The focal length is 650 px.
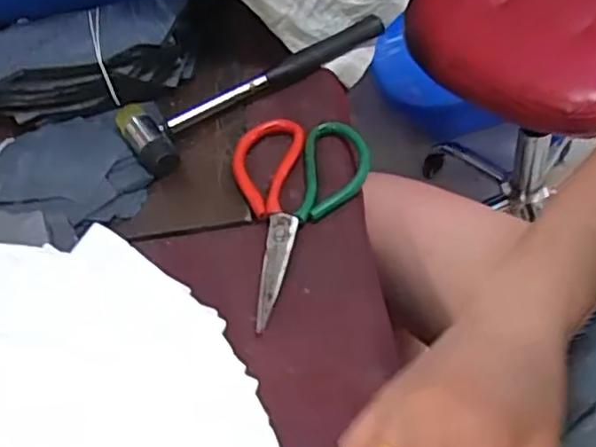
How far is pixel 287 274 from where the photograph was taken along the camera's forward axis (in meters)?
0.474

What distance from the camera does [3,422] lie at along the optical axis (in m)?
0.398

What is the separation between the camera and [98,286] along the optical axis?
1.442ft

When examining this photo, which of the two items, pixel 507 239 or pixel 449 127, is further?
pixel 449 127

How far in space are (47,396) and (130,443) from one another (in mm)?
61

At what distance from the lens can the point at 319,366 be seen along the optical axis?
440 millimetres

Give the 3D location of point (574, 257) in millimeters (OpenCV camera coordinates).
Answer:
(138, 16, 339)

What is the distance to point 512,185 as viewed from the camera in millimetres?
1208

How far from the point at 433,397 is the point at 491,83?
23.79 inches

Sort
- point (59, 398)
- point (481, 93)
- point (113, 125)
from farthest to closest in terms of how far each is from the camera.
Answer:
point (481, 93), point (113, 125), point (59, 398)

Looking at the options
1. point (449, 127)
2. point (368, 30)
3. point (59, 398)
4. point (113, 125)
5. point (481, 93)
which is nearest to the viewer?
point (59, 398)

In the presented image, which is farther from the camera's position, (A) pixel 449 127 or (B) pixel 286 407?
(A) pixel 449 127

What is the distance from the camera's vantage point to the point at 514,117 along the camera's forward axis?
0.808 m

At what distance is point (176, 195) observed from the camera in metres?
0.521

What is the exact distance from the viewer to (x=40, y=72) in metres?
0.566

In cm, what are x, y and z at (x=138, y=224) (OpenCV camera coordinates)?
(-12.7, 0.1, 51.2)

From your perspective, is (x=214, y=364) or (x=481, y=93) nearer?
(x=214, y=364)

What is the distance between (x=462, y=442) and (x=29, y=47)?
490 millimetres

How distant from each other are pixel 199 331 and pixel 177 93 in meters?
0.255

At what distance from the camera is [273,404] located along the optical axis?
0.423 metres

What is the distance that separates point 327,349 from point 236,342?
62 millimetres

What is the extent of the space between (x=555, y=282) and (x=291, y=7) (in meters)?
0.353

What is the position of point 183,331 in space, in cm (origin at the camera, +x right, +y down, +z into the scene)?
(-7.9, 7.4, 44.9)
